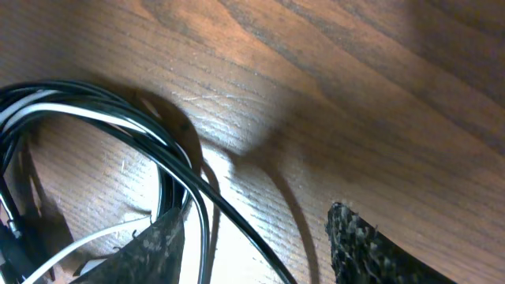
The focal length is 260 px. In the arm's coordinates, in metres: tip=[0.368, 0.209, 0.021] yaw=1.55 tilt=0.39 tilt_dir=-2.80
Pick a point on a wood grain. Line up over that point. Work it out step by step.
Wood grain: pixel (337, 94)
Going straight down, the gripper lands at: (259, 208)
Error right in the picture: about 0.035 m
Error up in the picture: about 0.054 m
Picture right, in the arm's axes = (cos(yaw), sin(yaw)) = (cos(1.55), sin(1.55)) = (0.021, 1.000)
Picture up, in the arm's axes = (-sin(yaw), cos(yaw)) = (-1.000, 0.021)
Move = error right * picture right + error up * picture up = 0.035 * (0.021, 1.000) + 0.054 * (-1.000, 0.021) = (-0.053, 0.036) m
Goal = tip + move = (0.368, 0.209) + (-0.053, 0.036) = (0.315, 0.245) m
Distance to move = sqrt((-0.053)^2 + 0.036^2) = 0.064 m
Lined up before the move (within 0.02 m)? 0.064 >= 0.02, so no
